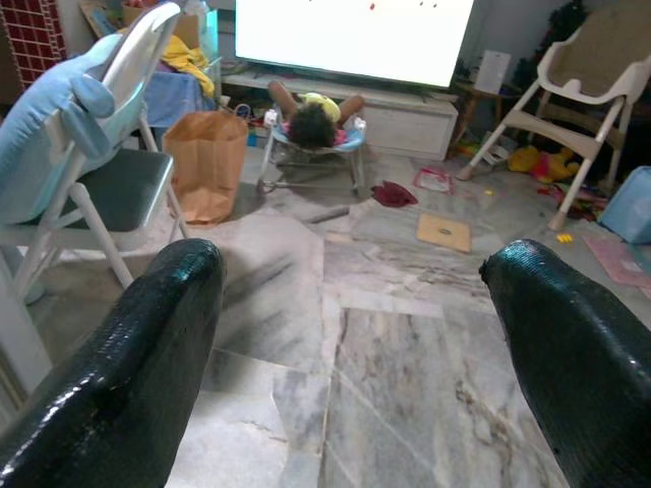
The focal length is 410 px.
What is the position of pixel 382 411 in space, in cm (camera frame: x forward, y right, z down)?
(95.9, 13.2, 40.1)

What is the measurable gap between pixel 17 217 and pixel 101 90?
27.8cm

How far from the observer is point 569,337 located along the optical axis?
72 millimetres

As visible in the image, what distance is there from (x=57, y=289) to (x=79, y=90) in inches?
29.50

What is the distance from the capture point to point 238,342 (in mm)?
1073

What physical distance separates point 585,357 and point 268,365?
101.7cm

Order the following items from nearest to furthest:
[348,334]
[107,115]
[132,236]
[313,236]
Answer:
[107,115] < [132,236] < [348,334] < [313,236]

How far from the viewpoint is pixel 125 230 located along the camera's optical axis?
0.774 m

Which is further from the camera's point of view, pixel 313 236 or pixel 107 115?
pixel 313 236

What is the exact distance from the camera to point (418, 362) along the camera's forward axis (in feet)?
3.574

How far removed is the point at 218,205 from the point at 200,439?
81.4 centimetres

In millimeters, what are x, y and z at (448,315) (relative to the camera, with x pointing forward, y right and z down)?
(1248, 367, 233)

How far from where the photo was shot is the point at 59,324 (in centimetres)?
103.3

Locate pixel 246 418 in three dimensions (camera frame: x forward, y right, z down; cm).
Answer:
(90.7, -17.4, 39.5)

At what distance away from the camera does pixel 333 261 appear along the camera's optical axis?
4.586 feet

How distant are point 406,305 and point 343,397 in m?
0.390

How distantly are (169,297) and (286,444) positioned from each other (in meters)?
0.905

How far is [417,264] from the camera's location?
1.446m

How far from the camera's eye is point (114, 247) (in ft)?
2.472

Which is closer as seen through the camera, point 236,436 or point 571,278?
point 571,278

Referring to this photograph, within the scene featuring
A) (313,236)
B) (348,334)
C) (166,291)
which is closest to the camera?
(166,291)

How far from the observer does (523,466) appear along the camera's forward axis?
0.893 meters

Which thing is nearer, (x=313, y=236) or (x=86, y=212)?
(x=86, y=212)
